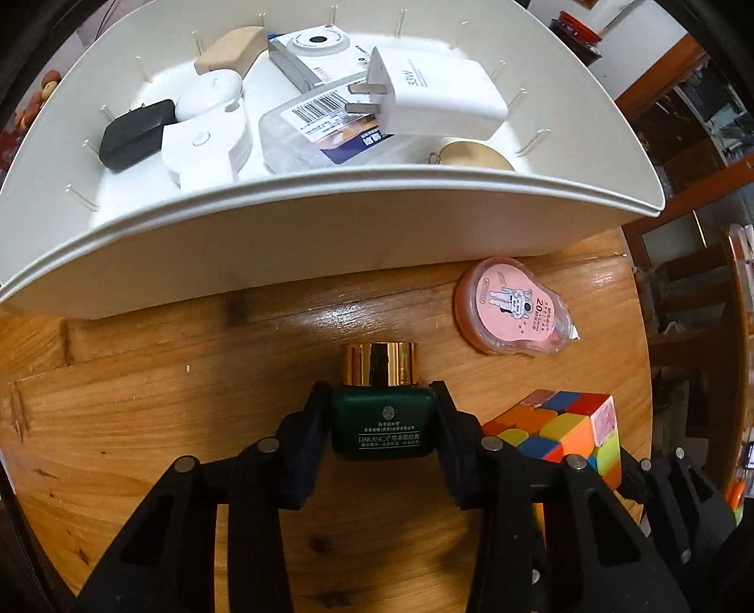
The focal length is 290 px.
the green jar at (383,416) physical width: 34 millimetres.
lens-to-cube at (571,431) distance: 85 millimetres.
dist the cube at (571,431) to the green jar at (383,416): 72 millimetres.
